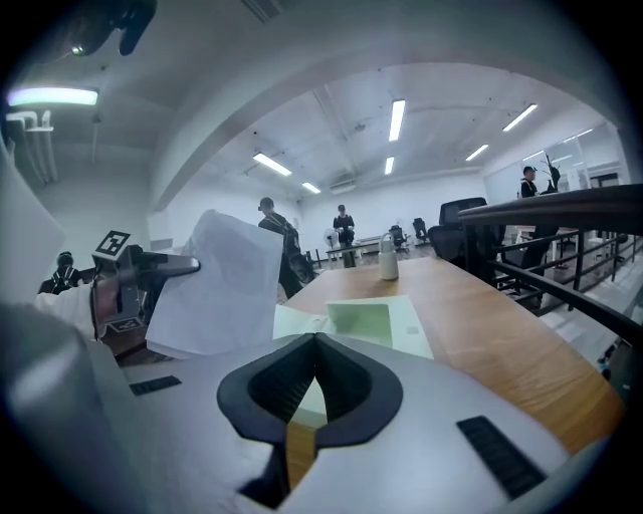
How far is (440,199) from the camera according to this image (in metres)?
4.400

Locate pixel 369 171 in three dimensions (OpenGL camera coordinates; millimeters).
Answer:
(1785, 3146, -4914)

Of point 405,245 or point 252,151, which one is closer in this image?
point 252,151

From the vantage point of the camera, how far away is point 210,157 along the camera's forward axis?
1201 mm

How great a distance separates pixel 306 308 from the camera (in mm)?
562

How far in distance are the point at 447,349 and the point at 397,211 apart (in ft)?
18.486

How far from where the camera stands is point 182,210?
2.173 m

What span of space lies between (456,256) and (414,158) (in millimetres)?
5293

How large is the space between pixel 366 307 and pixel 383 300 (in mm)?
47

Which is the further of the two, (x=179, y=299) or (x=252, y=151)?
(x=252, y=151)

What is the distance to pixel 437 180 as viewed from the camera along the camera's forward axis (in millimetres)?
4432

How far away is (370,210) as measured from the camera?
5181 millimetres

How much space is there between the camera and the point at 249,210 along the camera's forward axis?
3668 mm

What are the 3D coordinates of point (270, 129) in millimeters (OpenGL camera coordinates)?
(-911, 2419, -2270)

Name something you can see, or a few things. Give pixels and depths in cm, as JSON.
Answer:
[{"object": "folder", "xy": [361, 322], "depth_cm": 37.2}, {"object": "sheet", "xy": [226, 281], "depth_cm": 25.2}]

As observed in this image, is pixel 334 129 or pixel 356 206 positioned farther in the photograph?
pixel 356 206

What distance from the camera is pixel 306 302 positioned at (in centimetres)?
62.0

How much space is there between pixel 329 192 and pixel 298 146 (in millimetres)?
2671
